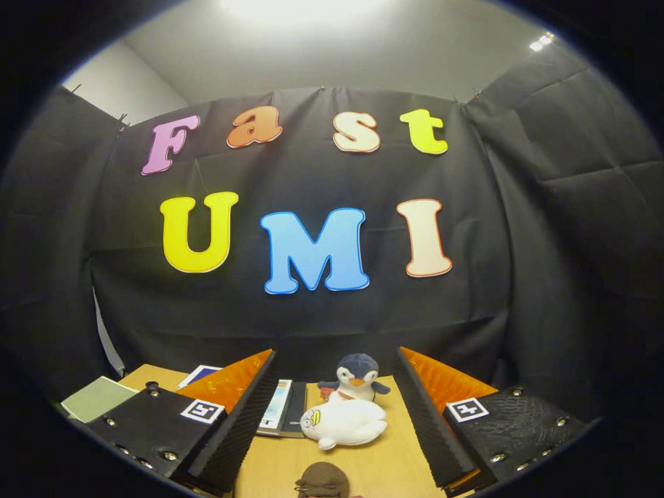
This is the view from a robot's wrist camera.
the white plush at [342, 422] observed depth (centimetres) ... 35.3
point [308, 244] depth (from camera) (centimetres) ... 78.9
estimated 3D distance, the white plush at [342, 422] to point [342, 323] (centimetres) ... 42.0
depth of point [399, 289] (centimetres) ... 77.7
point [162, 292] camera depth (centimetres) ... 75.1
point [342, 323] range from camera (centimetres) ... 75.8
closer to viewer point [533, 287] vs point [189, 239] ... point [533, 287]
